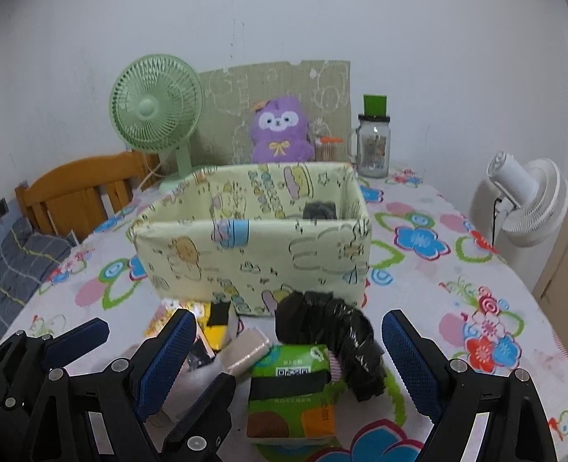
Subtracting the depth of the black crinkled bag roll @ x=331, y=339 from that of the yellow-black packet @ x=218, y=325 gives 2.4 cm.
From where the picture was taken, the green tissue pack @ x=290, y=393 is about 13.3 cm away.
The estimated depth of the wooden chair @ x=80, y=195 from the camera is 71.6 cm.
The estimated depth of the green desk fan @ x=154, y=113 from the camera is 40.7 cm.
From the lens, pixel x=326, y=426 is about 11.0 cm away.
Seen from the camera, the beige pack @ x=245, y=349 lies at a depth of 15.5 cm.
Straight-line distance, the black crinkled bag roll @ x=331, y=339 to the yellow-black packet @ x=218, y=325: 8.8 cm.
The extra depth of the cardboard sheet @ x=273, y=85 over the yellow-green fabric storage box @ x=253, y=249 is 39.7 cm.
